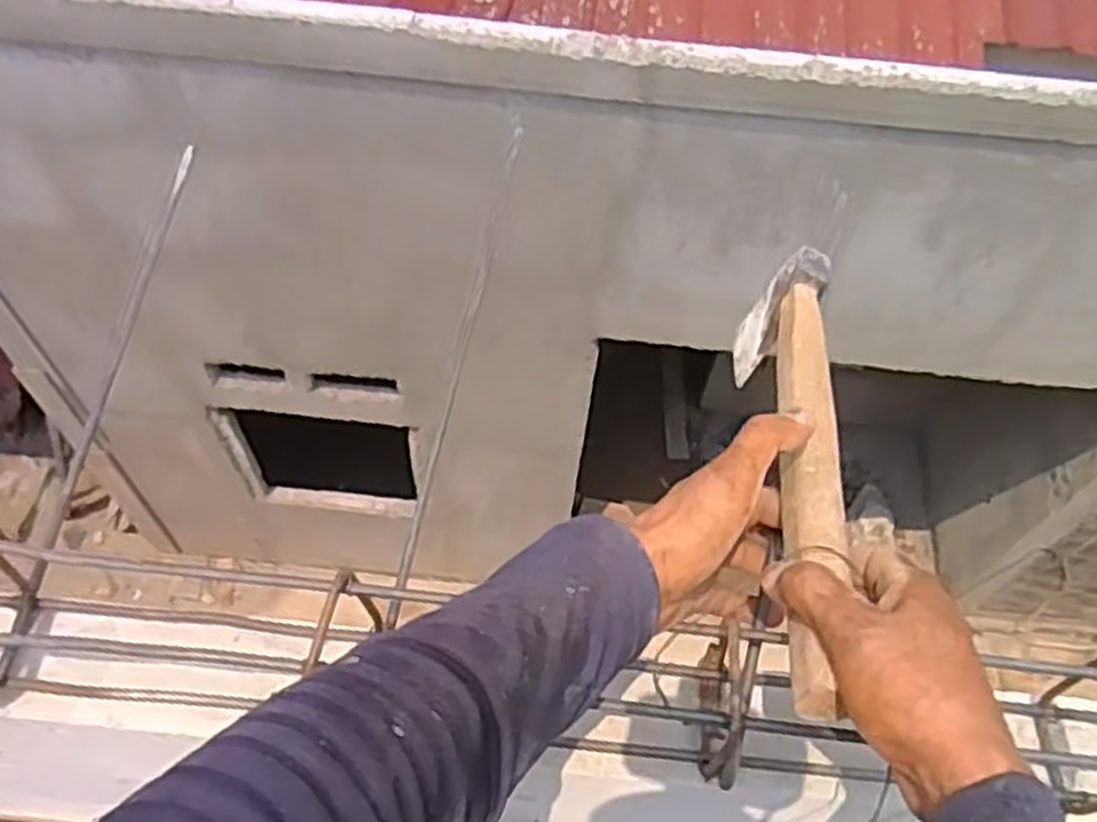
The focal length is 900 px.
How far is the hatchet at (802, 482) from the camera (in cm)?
52.2
